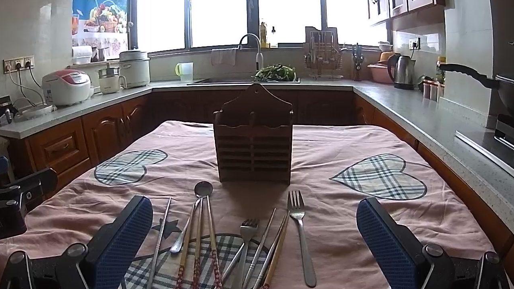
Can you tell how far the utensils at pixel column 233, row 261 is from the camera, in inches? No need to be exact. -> 11 inches
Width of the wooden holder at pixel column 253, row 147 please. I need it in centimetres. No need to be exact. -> 14 centimetres
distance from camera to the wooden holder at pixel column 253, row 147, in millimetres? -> 457 millimetres
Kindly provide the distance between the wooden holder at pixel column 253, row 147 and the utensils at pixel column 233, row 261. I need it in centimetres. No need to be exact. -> 23 centimetres
